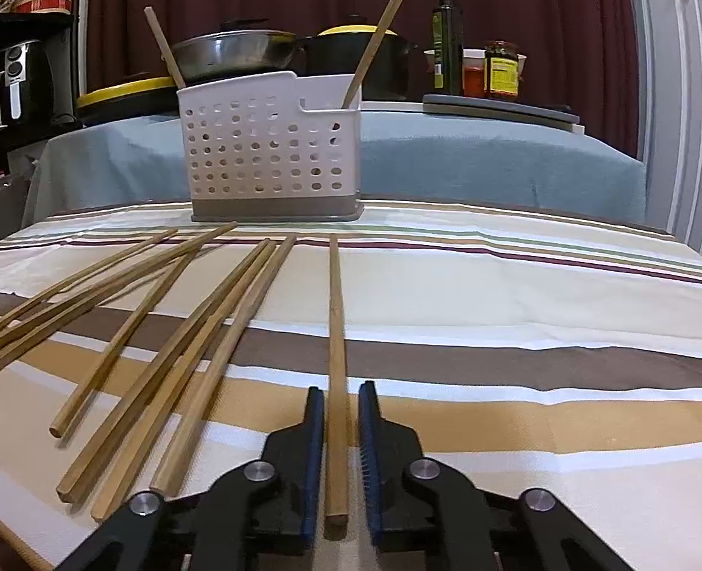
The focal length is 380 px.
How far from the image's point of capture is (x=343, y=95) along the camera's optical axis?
1.137 ft

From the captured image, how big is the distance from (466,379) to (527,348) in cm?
4.0

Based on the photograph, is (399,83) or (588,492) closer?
(588,492)

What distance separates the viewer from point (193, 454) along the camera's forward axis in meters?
0.110

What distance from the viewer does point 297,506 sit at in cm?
6.4

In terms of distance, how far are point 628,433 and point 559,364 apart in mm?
48

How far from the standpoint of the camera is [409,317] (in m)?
0.188

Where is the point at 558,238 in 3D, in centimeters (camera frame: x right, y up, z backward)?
(19.6, 4.7, -31.5)

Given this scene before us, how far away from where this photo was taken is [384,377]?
14.6 centimetres

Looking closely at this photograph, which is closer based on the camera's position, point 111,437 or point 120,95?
point 111,437

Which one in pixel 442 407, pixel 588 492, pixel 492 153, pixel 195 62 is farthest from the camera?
pixel 195 62

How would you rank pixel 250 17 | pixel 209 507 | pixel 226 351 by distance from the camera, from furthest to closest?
pixel 250 17
pixel 226 351
pixel 209 507

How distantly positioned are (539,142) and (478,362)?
47.4 cm

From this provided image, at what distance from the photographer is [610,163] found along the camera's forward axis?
1.510 ft

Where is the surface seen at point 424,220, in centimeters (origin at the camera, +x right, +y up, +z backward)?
(7.1, 6.3, -35.3)

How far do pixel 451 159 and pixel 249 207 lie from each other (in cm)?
31.6

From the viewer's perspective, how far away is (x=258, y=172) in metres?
0.345

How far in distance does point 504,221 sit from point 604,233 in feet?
0.407

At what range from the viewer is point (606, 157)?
462 millimetres

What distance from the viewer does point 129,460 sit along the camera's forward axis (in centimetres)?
9.9

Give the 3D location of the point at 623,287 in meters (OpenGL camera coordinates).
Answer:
(0.199, 0.002, -0.221)

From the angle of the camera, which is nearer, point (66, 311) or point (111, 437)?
point (111, 437)

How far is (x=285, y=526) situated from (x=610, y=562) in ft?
0.203
